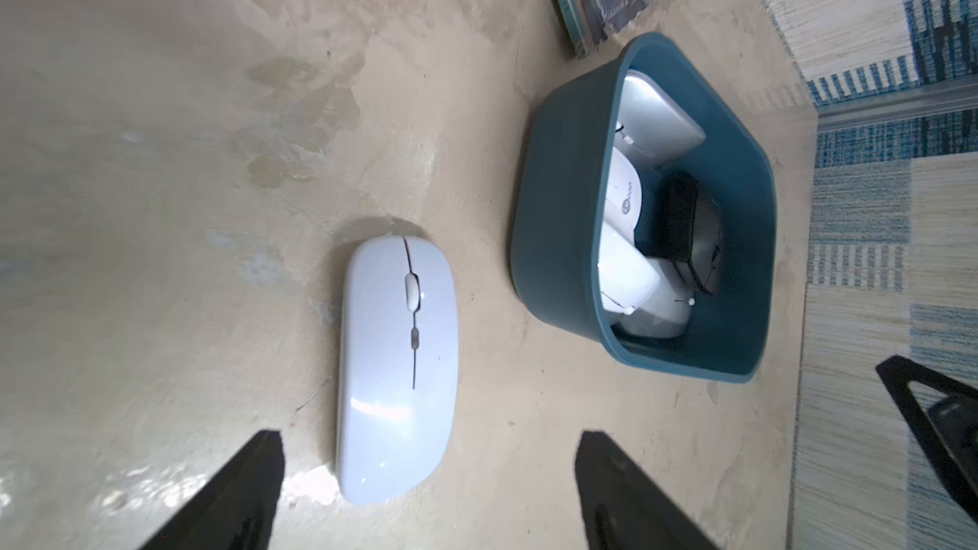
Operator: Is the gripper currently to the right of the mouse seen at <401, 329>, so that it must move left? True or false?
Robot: True
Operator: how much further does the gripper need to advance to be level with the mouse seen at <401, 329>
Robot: Roughly 6.2 cm ahead of the tips.
